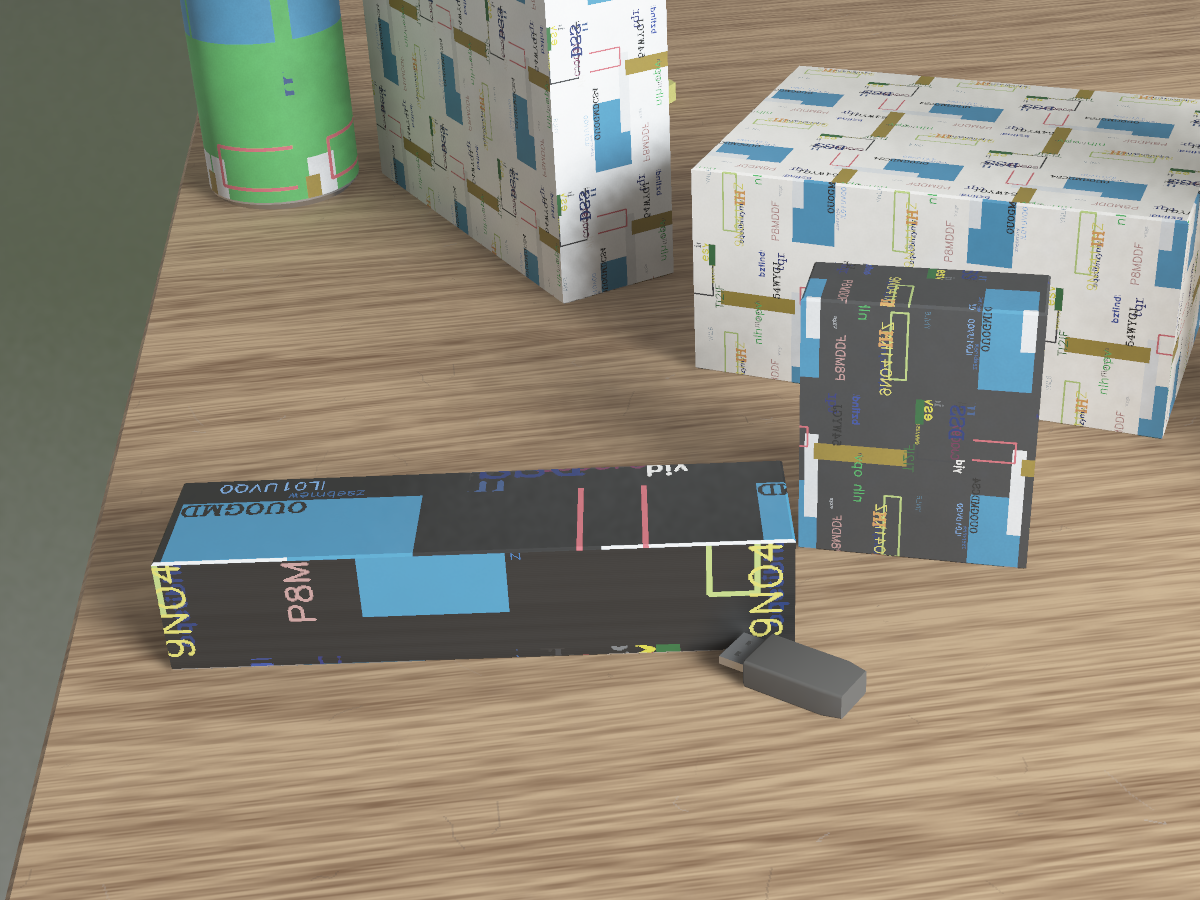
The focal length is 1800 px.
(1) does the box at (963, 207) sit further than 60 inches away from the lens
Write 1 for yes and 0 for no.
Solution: 0
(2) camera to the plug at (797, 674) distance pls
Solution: About 20.2 inches
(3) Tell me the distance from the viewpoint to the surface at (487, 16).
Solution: About 29.4 inches
